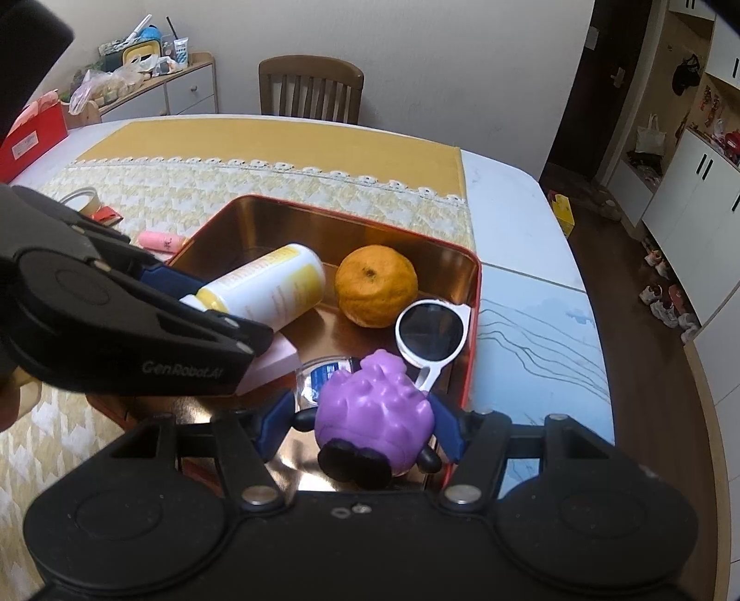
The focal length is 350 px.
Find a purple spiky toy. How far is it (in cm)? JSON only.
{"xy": [373, 426], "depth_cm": 11.2}
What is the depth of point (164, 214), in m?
0.318
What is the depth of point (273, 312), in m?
0.189
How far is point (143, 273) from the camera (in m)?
0.149
